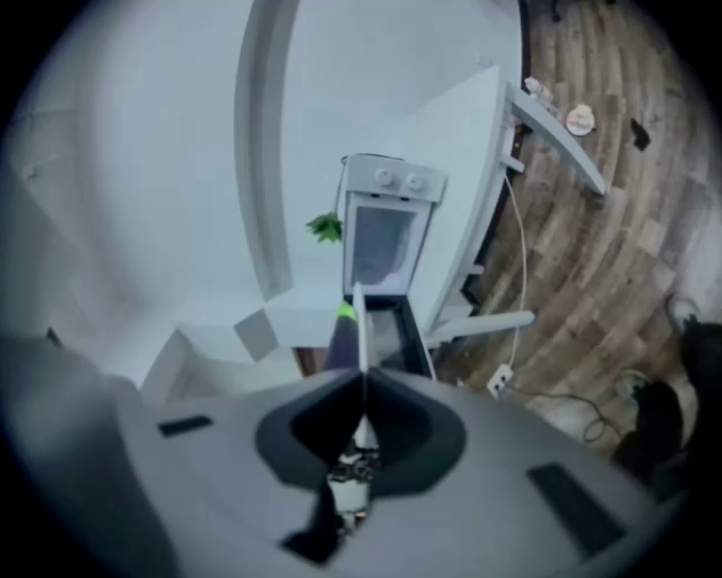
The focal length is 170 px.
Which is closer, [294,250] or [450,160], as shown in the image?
[450,160]

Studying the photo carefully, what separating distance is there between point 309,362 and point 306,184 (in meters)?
1.63

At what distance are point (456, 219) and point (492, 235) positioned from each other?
90.0 centimetres

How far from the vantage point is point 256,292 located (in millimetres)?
887

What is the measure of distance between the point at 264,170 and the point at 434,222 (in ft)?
2.70

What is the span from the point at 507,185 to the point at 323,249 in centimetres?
117.7

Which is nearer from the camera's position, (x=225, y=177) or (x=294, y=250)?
(x=225, y=177)

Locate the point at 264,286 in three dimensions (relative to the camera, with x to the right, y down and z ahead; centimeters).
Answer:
(-56.8, -1.6, 94.1)

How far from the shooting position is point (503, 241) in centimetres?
85.9

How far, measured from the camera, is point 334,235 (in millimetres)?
508

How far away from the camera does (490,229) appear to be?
95.1cm

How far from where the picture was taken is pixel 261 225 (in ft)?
2.77

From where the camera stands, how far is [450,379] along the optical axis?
1.26 meters

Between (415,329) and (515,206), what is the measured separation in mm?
983

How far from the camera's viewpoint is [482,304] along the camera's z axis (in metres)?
1.03

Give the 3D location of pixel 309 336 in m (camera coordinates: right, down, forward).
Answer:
(-0.347, 0.317, 1.106)

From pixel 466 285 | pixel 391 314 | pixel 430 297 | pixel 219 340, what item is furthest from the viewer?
pixel 466 285

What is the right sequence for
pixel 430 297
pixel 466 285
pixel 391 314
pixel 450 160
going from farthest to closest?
pixel 466 285 > pixel 391 314 > pixel 430 297 > pixel 450 160

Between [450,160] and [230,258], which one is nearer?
[450,160]

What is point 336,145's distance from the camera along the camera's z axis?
2.142ft

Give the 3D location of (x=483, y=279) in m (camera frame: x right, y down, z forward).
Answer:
(0.843, -0.065, 1.034)

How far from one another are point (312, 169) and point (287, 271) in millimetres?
602

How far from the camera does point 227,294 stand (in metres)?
0.87
